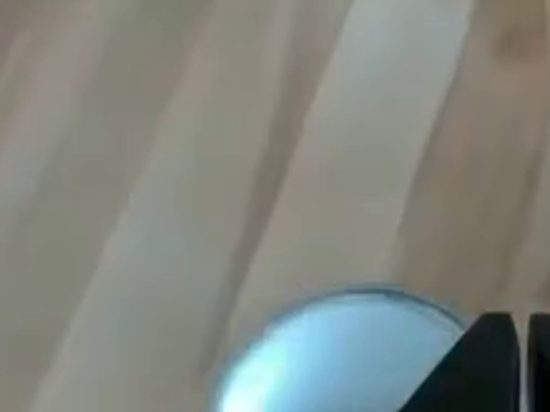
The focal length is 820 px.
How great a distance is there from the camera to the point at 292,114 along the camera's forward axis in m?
0.301

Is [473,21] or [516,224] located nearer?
[516,224]

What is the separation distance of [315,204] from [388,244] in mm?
29

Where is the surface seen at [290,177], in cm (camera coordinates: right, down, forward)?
(0.6, -1.0, 29.2)

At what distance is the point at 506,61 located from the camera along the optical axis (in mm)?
310

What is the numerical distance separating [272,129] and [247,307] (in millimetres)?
65

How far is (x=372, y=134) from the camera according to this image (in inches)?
11.75

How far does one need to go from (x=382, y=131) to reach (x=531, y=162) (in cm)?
5.6

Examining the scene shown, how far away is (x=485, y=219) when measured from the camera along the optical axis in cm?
28.7

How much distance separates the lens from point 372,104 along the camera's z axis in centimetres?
30.3

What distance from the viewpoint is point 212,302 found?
27.7 centimetres

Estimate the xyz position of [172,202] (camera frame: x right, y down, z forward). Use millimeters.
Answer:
(-32, -1, 289)

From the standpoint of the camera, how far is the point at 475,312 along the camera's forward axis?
0.275 meters

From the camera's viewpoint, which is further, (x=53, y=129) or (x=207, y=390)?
(x=53, y=129)

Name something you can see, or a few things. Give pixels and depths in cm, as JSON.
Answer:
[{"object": "upright can", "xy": [320, 408], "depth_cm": 18.4}]

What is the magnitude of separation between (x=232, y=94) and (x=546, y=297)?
0.133m

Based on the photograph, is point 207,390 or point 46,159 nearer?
point 207,390

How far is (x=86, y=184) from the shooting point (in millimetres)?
291
